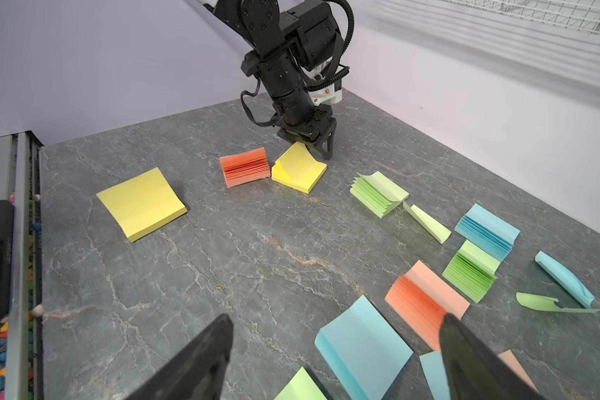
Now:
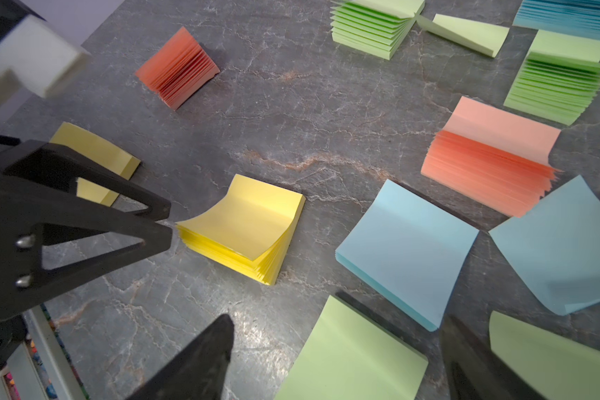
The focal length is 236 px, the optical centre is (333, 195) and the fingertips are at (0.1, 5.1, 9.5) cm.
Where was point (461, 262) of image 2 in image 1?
[397, 372]
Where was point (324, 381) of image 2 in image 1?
out of view
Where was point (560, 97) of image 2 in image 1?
[471, 284]
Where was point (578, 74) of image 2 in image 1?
[482, 273]
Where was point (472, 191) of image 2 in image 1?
[414, 324]
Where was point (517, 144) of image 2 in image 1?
[446, 303]
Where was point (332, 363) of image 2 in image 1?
out of view
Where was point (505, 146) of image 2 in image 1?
[439, 301]
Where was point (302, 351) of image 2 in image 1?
out of view
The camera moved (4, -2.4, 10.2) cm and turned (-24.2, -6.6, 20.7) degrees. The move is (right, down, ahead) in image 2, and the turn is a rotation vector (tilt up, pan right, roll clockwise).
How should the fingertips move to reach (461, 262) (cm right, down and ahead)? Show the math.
In image 1: (397, 372)
Lens distortion: small, but non-square pixels can throw off triangulation
Depth ≈ 16.6 cm
Right of the camera ≈ 9.0 cm
Down from the camera ≈ 4.4 cm
From the fingertips = (right, down, depth) - fingertips = (9.0, 4.4, 16.6) - (0.1, 5.1, 9.5) = (8.9, -0.7, 7.1) cm
Between the fingers? no
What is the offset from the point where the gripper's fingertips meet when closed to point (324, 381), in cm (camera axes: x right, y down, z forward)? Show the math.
In image 1: out of view, so can't triangulate
Depth ≈ 15.9 cm
Right of the camera ≈ -0.6 cm
Down from the camera ≈ 11.7 cm
From the fingertips = (right, down, depth) - fingertips = (-0.6, 11.7, 15.9) - (0.1, 5.1, 9.5) = (-0.7, 6.6, 6.4) cm
Between the fingers? no
